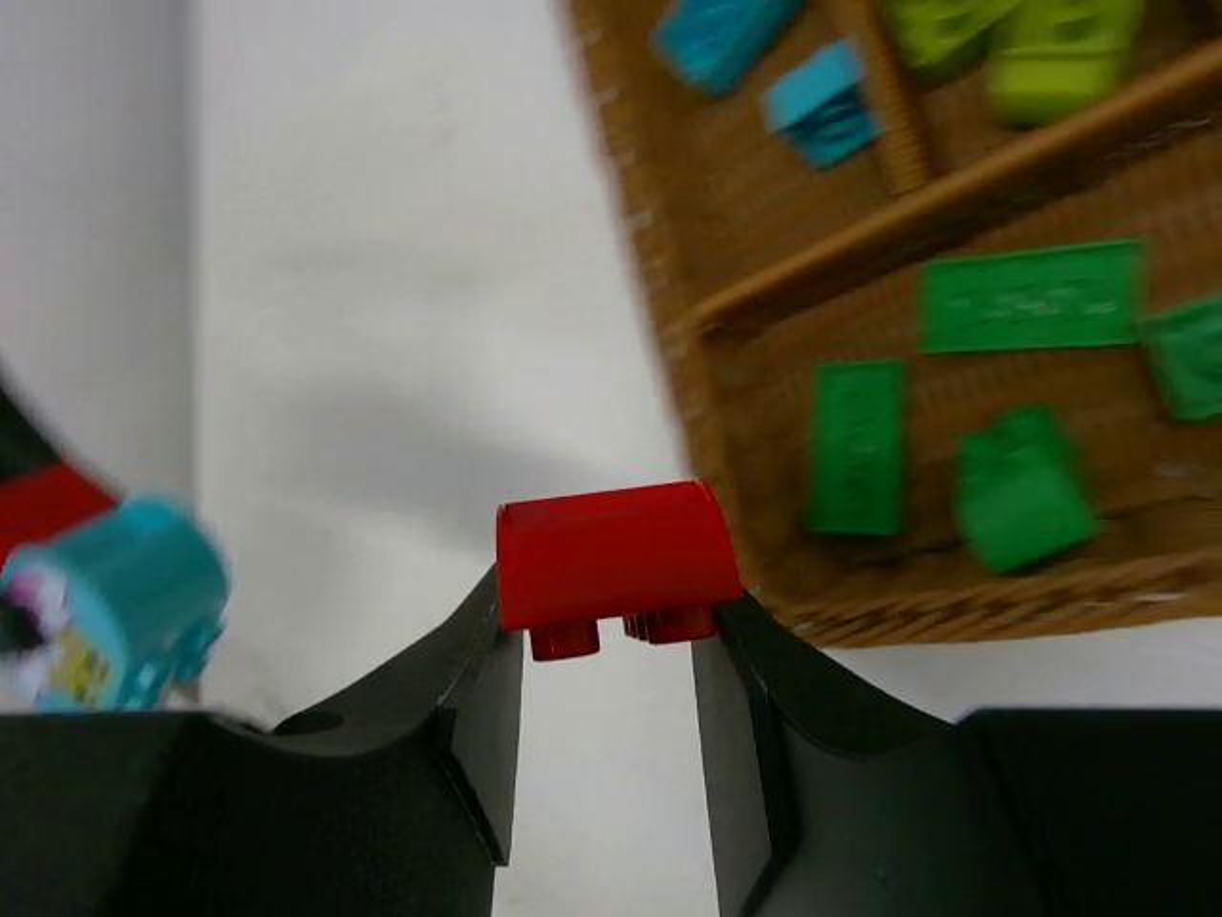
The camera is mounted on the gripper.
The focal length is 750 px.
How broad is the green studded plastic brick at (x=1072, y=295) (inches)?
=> 1.3 in
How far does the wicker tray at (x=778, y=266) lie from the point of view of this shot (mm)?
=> 253 mm
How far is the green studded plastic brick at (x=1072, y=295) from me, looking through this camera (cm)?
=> 23.2 cm
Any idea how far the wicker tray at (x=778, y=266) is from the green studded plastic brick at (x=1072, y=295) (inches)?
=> 3.6 in
